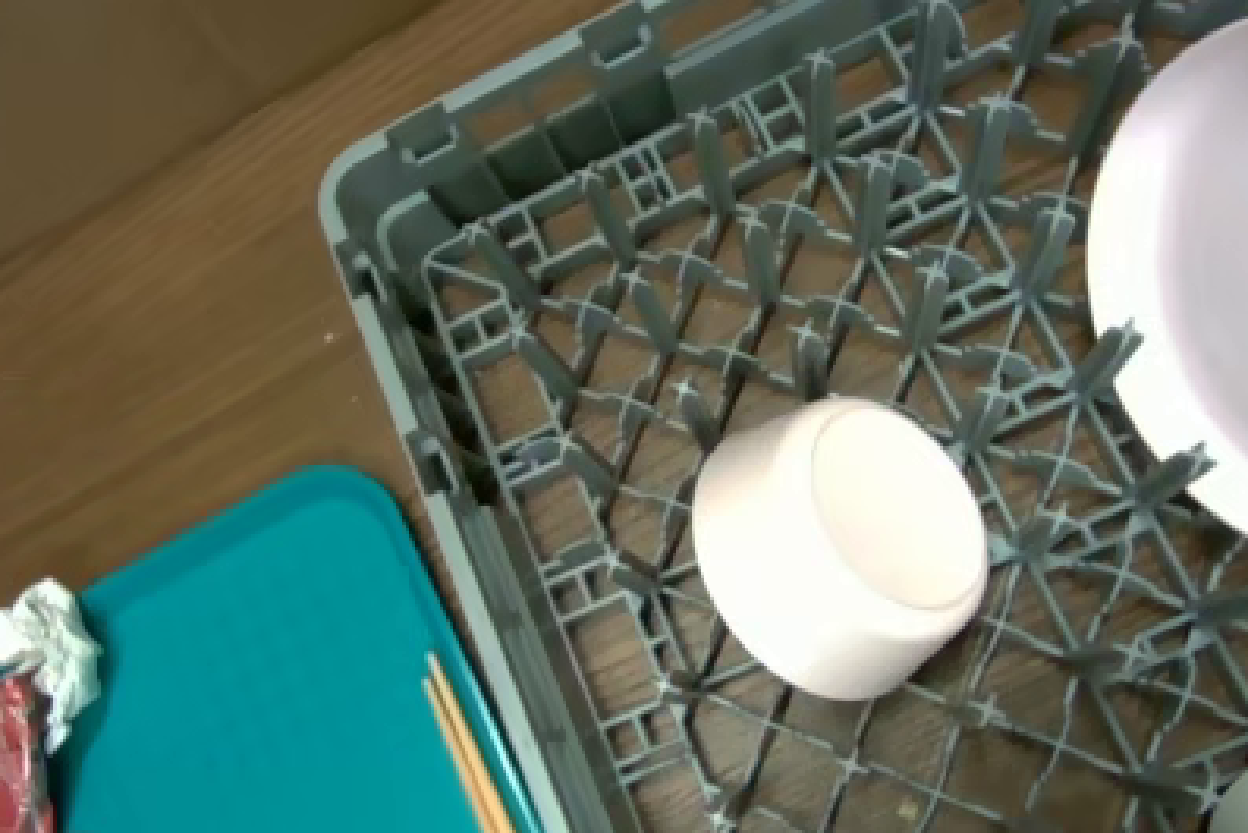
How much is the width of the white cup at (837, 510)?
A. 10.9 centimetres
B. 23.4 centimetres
A
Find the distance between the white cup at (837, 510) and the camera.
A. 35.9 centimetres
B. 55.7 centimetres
A
